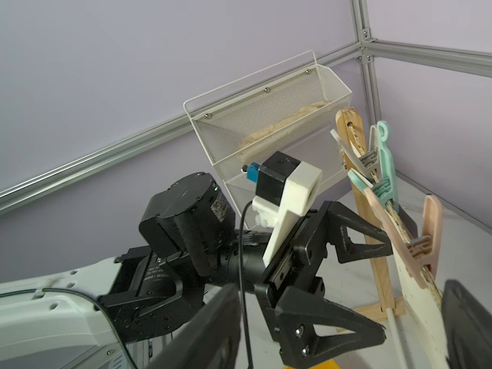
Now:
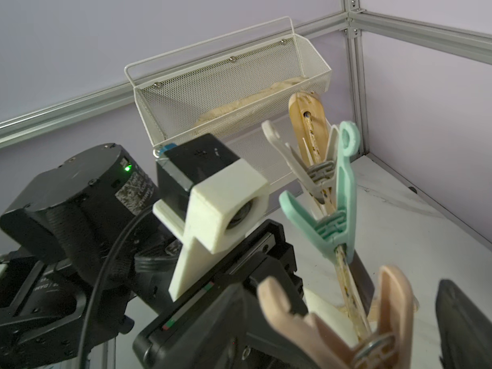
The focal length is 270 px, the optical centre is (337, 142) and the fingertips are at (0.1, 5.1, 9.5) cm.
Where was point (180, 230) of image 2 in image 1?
[274, 210]
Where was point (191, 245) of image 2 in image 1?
[284, 216]
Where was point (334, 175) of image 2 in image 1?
[377, 158]
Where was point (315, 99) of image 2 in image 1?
[355, 112]
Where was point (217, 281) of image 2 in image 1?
[292, 246]
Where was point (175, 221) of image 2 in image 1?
[269, 206]
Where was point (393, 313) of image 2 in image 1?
[431, 225]
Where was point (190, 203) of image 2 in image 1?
[285, 189]
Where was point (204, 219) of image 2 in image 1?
[296, 195]
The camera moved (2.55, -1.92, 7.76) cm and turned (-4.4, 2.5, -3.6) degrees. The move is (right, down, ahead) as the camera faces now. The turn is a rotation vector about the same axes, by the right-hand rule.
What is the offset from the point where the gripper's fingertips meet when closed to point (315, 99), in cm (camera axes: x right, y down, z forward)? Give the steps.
In image 1: (355, 112)
Lens distortion: small
Without the rotation = (355, 112) rotated by (4.4, -2.5, 3.6) degrees = (346, 92)
Parallax in x = 346 − 315 = 31 px
Pixels from centre = 346 − 337 = 9 px
Depth = (focal length × move right − pixels from centre × move ahead) / parallax = (270 × 2.55 − 9 × 7.76) / 31 = (688.5 − 69.84) / 31 = 618.66 / 31 = 20.0 cm
Right of the camera ≈ -1.6 cm
Down from the camera ≈ -3.0 cm
From the fingertips = (right, down, depth) − fingertips = (-1.6, -3.0, 20.0) − (0.1, 5.1, 9.5) = (-1.7, -8.1, 10.5) cm
Between the fingers? no
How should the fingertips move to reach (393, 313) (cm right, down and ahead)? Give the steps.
In image 1: (431, 225)
Lens distortion: small
Without the rotation = (431, 225) rotated by (4.4, -2.5, 3.6) degrees = (412, 207)
Parallax in y = 207 − 313 = -106 px
Pixels from centre = 207 − 142 = 65 px
Depth = (focal length × move down − pixels from centre × move ahead) / parallax = (270 × (-1.92) − 65 × 7.76) / (-106) = (-518.4 − 504.4) / (-106) = -1022.8 / (-106) = 9.6 cm
Right of the camera ≈ 2.0 cm
Down from the camera ≈ 5.7 cm
From the fingertips = (right, down, depth) − fingertips = (2.0, 5.7, 9.6) − (0.1, 5.1, 9.5) = (1.9, 0.6, 0.1) cm
Between the fingers? yes
